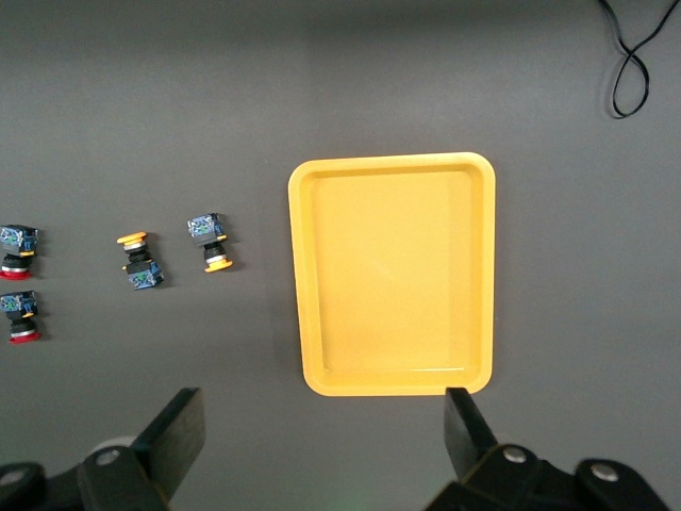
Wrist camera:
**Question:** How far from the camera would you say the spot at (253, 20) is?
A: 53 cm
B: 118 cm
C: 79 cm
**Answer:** A

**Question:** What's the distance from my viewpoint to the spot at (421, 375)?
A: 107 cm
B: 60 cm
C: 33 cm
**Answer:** B

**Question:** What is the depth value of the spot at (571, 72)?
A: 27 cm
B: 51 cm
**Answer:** B

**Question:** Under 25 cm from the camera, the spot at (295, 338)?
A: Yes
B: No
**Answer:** B

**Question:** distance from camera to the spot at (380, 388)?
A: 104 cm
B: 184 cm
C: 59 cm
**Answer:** C

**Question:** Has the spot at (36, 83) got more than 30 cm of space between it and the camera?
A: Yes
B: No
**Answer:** A

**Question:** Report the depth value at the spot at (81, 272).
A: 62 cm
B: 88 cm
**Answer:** A

